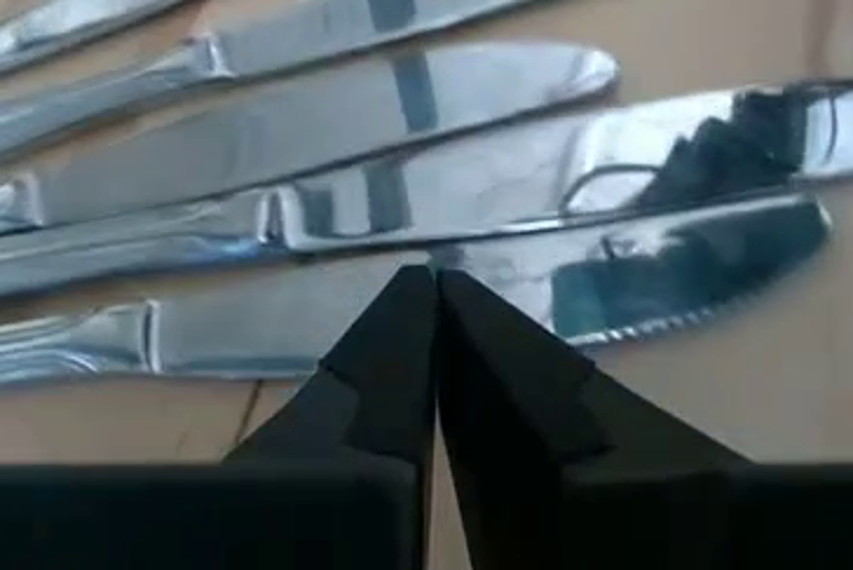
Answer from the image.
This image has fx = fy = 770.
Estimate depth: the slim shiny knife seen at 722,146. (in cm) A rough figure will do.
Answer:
12 centimetres
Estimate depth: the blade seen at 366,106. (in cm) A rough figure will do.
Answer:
14 centimetres
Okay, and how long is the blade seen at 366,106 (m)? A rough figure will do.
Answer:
0.11 metres
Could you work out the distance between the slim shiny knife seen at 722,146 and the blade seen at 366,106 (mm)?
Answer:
60 millimetres
